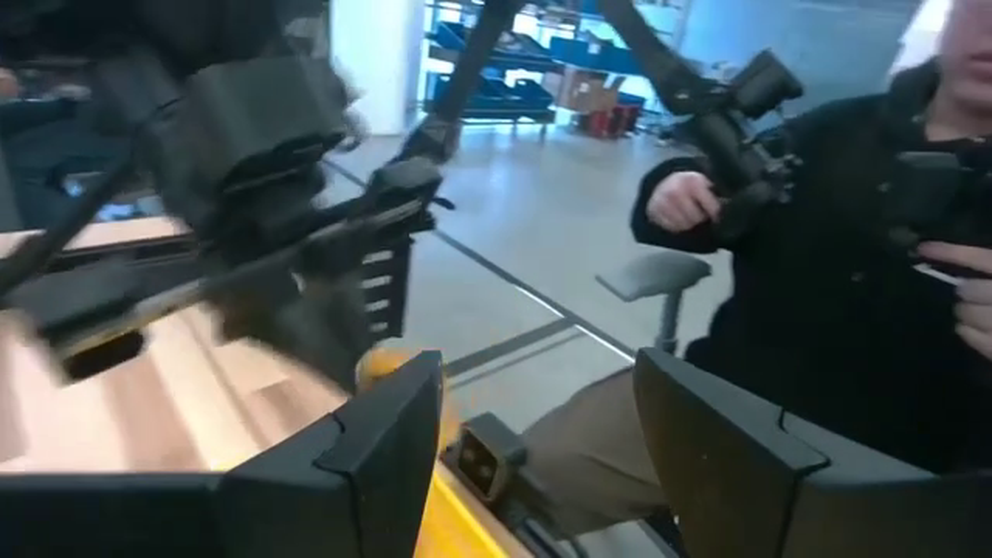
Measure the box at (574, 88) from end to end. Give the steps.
Actual size ≈ 84.6 cm
Opposite edges: (543, 83), (618, 96)
Size in the image = √((618 − 543)² + (96 − 83)²) = 76 px
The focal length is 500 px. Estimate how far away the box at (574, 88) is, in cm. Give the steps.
Depth = focal length × actual size ÷ size in the image = 500 × 84.6 ÷ 76 = 556.6 cm
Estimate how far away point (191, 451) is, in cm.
36.5
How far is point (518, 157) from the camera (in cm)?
498.8
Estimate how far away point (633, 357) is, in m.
2.115
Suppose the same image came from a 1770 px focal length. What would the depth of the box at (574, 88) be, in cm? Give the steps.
Depth = focal length × actual size ÷ size in the image = 1770 × 84.6 ÷ 76 = 1970.3 cm
